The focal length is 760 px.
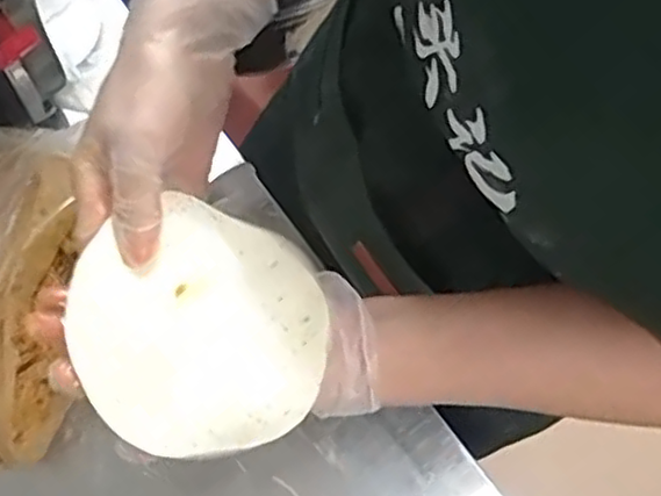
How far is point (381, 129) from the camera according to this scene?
1.556 ft

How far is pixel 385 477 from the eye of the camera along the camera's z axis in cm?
58.3

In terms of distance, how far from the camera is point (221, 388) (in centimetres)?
37.0

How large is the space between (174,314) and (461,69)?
171 mm

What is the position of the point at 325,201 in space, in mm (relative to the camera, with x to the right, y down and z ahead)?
(-7, -29, 523)

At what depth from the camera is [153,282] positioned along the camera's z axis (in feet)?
1.21

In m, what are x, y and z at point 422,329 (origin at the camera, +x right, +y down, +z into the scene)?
(0.044, 0.044, 0.404)

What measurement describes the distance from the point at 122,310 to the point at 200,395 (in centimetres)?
5.7

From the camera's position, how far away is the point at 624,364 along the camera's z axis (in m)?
0.38

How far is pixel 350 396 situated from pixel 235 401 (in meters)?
0.06

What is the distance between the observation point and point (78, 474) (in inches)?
21.23

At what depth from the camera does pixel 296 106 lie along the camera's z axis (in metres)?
0.62

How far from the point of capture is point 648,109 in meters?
0.27

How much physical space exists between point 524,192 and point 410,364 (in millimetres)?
110

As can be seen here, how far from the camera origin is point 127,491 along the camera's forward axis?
1.793 feet

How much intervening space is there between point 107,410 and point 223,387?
2.33 inches

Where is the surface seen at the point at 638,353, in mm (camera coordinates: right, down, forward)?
(139, 52, 382)
